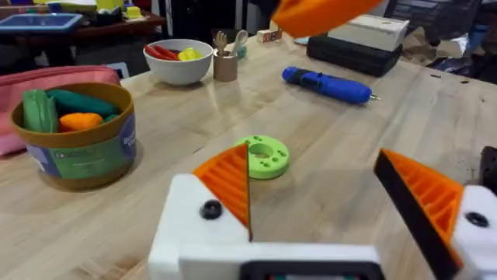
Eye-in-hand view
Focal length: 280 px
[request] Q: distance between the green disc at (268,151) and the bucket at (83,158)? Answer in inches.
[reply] 10.1 inches
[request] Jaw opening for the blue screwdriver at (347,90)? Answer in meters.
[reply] 0.044 meters
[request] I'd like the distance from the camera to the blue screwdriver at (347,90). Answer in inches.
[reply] 23.8 inches
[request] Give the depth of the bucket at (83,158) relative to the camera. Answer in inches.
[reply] 13.4 inches
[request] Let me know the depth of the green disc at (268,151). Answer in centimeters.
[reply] 45.0 centimeters
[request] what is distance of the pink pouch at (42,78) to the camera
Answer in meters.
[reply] 0.448 meters
